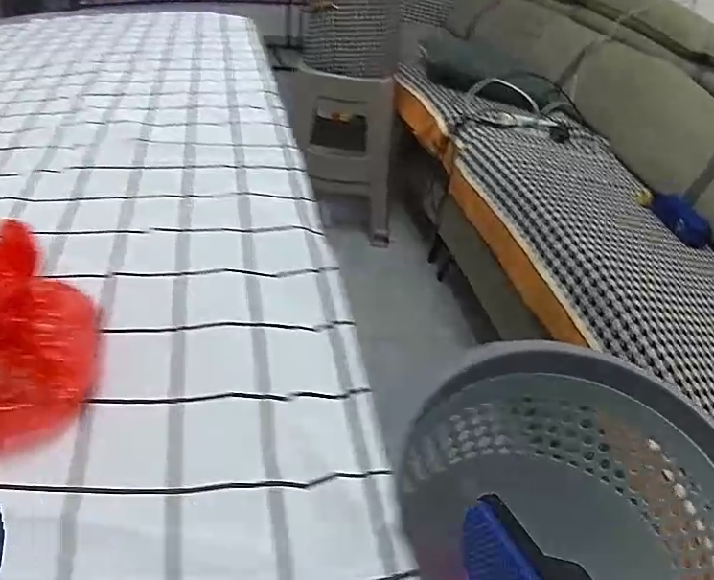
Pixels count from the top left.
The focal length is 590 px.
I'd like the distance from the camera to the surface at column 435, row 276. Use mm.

Looks like 1730 millimetres.

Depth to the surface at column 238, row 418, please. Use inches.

Maybe 9.5 inches.

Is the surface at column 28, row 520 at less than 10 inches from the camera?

Yes

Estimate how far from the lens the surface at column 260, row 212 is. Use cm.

Looks like 38.5 centimetres.

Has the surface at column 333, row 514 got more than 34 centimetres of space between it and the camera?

No

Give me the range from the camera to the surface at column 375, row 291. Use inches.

I'd estimate 64.0 inches.

